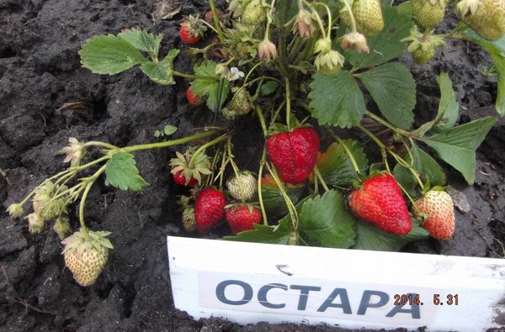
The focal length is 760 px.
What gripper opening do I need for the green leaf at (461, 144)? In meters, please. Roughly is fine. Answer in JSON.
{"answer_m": 0.05}
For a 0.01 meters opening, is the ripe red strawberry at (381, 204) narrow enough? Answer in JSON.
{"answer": false}
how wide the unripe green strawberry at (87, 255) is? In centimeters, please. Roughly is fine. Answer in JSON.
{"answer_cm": 3}
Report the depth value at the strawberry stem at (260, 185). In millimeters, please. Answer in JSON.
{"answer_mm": 523}
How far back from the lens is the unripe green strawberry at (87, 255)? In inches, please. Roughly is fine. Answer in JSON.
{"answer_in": 18}
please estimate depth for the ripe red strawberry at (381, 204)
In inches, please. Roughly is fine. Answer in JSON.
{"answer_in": 19}
